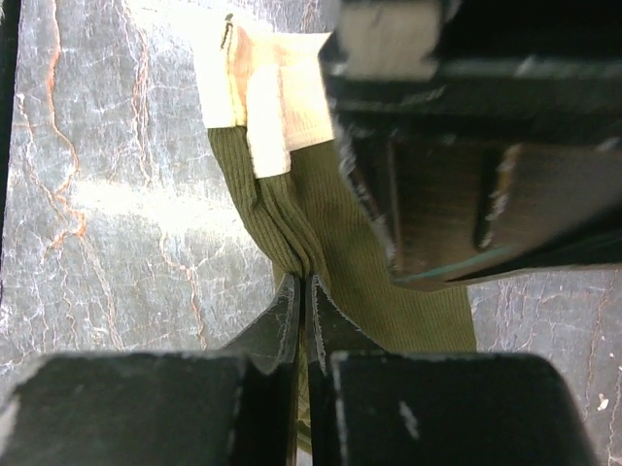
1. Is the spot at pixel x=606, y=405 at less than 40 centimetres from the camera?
yes
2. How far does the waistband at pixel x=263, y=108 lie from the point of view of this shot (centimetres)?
13.9 centimetres
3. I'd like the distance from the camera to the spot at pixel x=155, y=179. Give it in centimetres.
19.3 centimetres
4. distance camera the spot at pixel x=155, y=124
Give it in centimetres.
18.7 centimetres
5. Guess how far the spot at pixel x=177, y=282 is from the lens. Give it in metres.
0.204 metres
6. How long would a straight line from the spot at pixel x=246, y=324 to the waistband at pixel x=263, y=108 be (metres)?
0.121 metres
